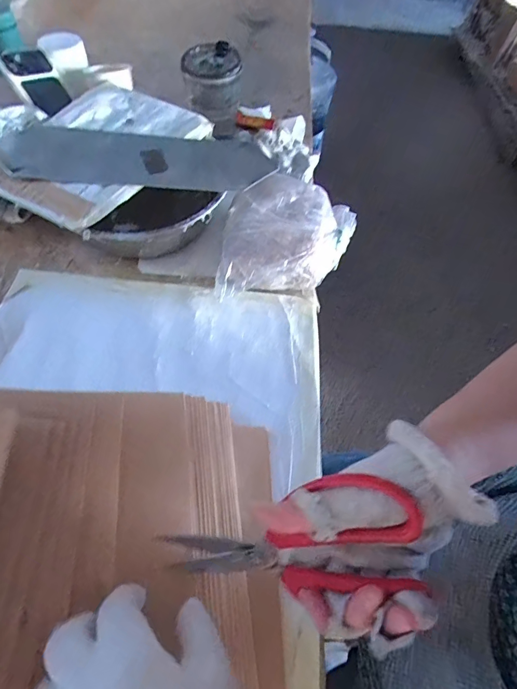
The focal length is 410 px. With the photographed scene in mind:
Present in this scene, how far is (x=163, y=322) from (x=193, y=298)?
48 mm

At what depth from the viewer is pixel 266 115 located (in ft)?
2.327

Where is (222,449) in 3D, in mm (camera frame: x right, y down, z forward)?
(-34, 99, 388)

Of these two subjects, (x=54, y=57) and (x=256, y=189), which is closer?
(x=256, y=189)

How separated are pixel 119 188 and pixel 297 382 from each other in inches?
11.88

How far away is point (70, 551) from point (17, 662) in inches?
2.50

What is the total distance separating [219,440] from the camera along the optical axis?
39.1 centimetres

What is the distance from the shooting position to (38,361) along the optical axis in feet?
1.467

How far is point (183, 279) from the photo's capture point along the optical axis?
1.693 feet

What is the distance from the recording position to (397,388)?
1.502 m

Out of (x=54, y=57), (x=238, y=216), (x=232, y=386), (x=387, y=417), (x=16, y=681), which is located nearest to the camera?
(x=16, y=681)

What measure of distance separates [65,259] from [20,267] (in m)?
0.054

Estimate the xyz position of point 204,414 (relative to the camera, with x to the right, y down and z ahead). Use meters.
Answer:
(-0.052, 0.068, 0.397)

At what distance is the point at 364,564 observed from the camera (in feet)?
0.891

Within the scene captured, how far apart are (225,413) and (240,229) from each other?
21.7cm

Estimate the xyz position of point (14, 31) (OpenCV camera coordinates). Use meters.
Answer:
(-0.423, -0.543, 0.712)

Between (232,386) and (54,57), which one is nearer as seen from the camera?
(232,386)

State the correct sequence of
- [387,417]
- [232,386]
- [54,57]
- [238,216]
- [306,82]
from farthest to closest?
[387,417] > [306,82] > [54,57] > [238,216] > [232,386]

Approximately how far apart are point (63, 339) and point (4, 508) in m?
0.233

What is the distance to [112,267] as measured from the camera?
1.697 ft

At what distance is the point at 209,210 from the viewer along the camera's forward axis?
18.75 inches

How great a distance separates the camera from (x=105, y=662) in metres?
0.222

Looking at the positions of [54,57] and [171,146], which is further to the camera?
[54,57]
